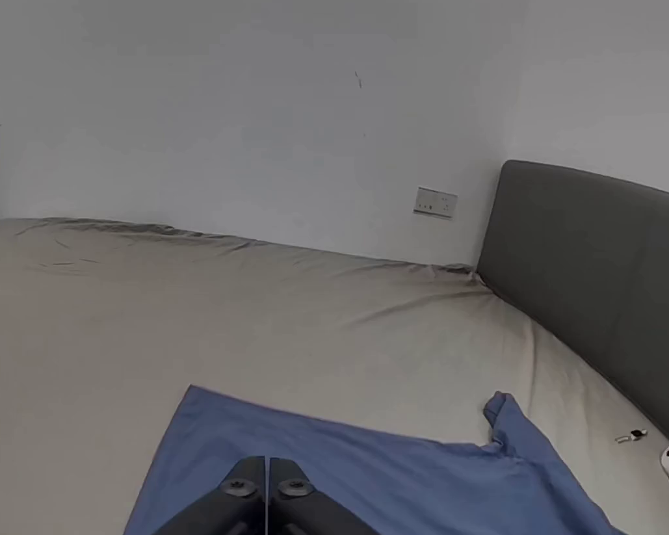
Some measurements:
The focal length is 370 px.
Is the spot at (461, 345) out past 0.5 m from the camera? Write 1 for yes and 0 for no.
1
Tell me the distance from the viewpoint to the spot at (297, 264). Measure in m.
I'd say 1.160 m.
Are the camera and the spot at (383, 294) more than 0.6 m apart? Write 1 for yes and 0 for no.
1
